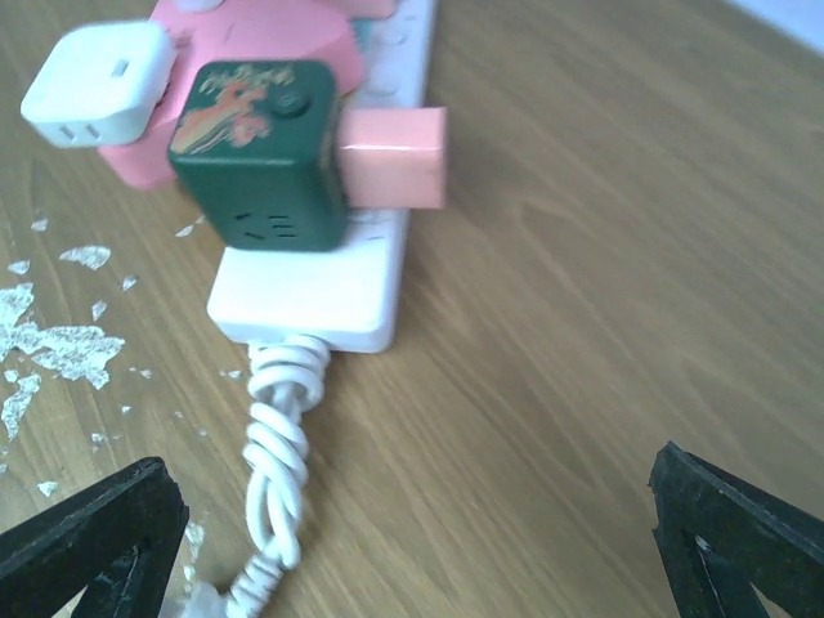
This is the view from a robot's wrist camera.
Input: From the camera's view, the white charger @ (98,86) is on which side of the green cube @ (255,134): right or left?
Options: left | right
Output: left
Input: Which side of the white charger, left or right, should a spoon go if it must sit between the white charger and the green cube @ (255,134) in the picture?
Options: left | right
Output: right
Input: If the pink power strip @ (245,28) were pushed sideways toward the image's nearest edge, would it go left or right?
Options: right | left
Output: left
